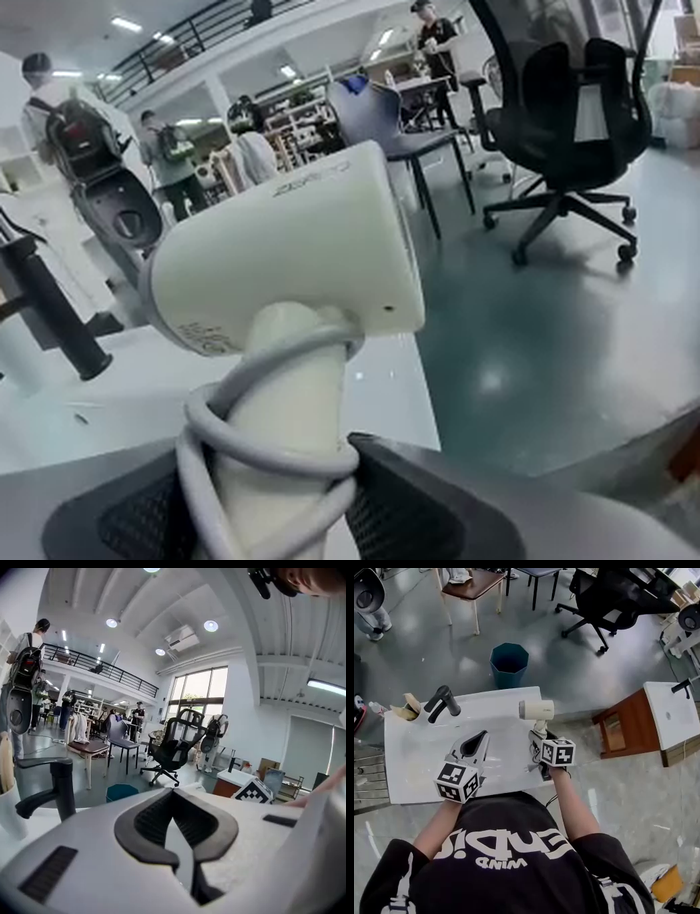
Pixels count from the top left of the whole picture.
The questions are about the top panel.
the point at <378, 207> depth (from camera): 0.085 meters
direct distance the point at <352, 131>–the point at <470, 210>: 0.739 meters
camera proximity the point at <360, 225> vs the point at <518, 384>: The point at <360, 225>
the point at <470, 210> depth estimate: 1.582 meters
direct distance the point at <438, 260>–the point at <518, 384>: 0.660 meters
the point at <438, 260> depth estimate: 1.253 meters
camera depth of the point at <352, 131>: 1.420 meters
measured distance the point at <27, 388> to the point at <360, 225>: 0.490 meters
